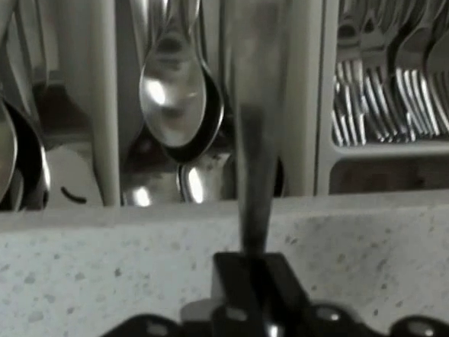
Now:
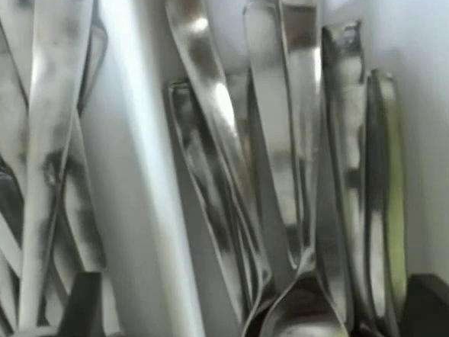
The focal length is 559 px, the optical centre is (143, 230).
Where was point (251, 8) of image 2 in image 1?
out of view
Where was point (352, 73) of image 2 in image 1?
out of view
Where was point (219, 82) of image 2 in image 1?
out of view
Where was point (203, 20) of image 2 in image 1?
out of view
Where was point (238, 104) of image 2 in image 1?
out of view
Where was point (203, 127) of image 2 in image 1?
out of view
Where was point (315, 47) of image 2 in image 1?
out of view
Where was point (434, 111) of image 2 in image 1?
out of view
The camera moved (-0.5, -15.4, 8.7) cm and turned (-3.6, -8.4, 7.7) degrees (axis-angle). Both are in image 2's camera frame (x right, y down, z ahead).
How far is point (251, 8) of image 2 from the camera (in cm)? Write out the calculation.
In image 1: out of view, so can't triangulate
Depth by eye: about 21.7 cm
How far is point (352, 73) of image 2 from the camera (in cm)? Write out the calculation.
In image 1: out of view, so can't triangulate
Depth by eye: about 22.3 cm
